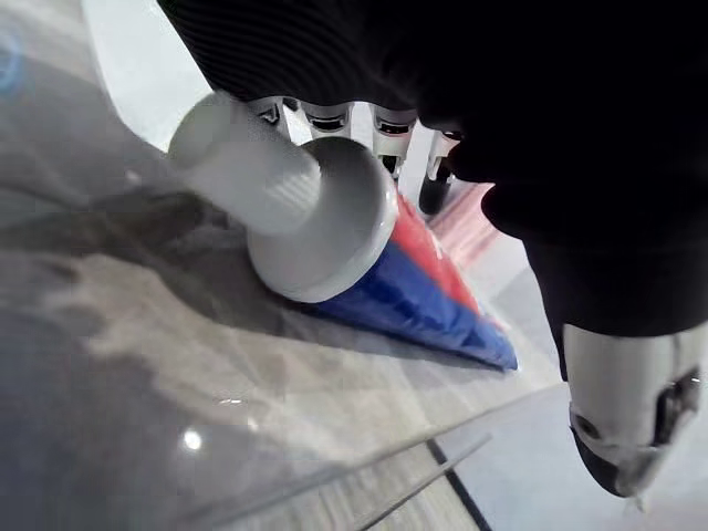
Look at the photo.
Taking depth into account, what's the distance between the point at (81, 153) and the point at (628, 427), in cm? 15.8 centimetres
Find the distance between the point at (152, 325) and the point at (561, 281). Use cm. 8.7 centimetres
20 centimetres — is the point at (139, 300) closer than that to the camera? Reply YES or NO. YES
